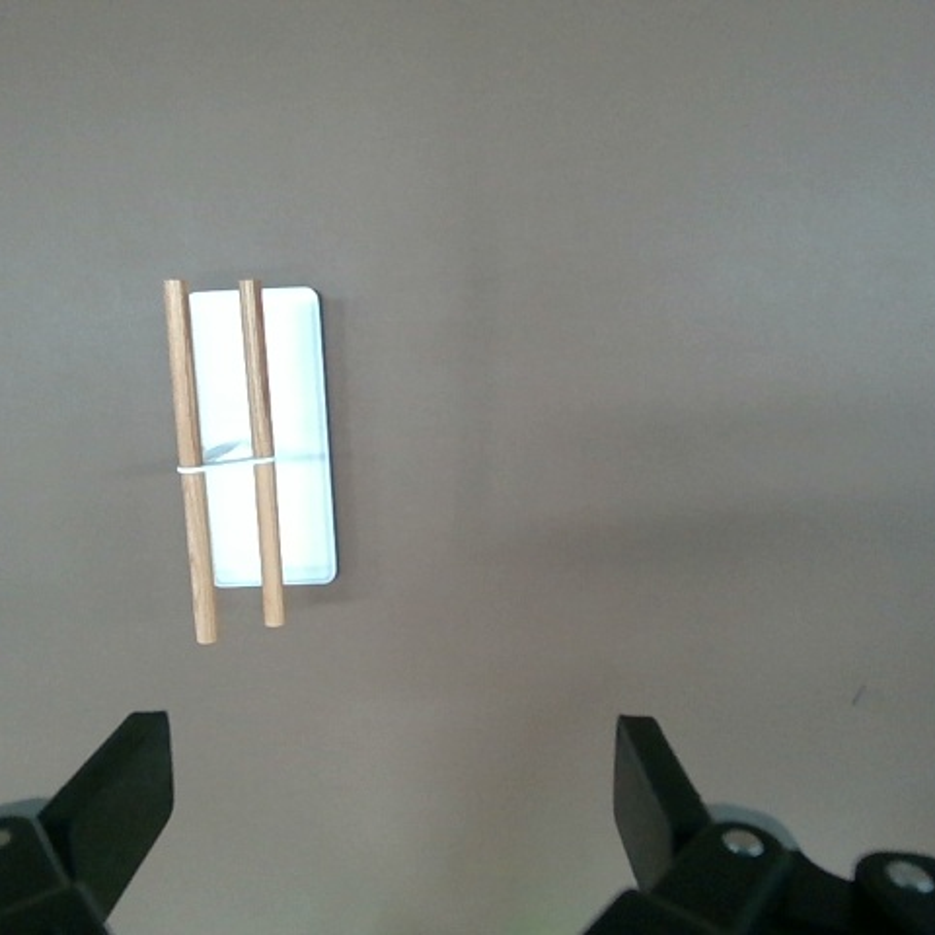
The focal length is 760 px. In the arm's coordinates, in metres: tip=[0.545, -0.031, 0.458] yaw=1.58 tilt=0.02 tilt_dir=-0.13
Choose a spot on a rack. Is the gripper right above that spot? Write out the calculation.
Rack: at (256, 448)
Where the gripper would land: (430, 488)
Error right in the image: about -0.119 m
Error up in the image: about 0.042 m
Image right, in the arm's axes = (cos(yaw), sin(yaw)) = (cos(1.58), sin(1.58)) = (-0.009, 1.000)
Image up, in the arm's axes = (-sin(yaw), cos(yaw)) = (-1.000, -0.009)
Move = error right * image right + error up * image up = -0.119 * (-0.009, 1.000) + 0.042 * (-1.000, -0.009) = (-0.041, -0.119) m
Goal = tip + move = (0.545, -0.031) + (-0.041, -0.119) = (0.504, -0.150) m
Length of the move = sqrt((-0.041)^2 + (-0.119)^2) = 0.126 m
Lined up (within 0.02 m)? 0.126 >= 0.02, so no
